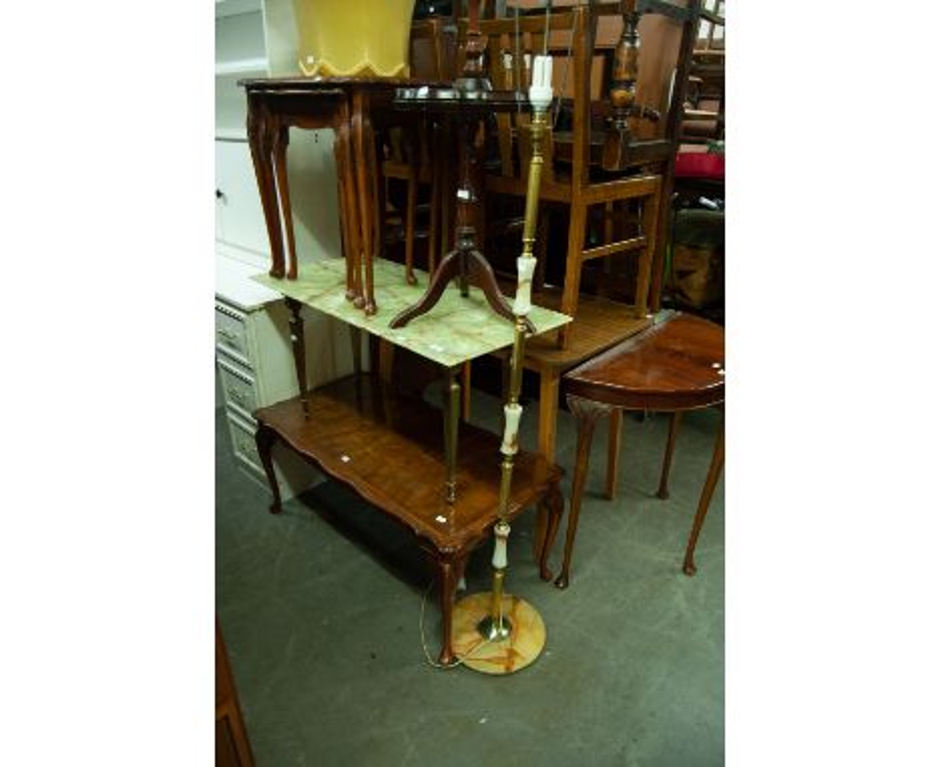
In reality, the circular brass lamp base at [499, 647] is 0.22 m wide.
Lengthwise, the wooden side table at [655, 386] comes in at around 0.73 m.
The span of the brass floor lamp at [497, 611] along its longest direction is 1.55 m.
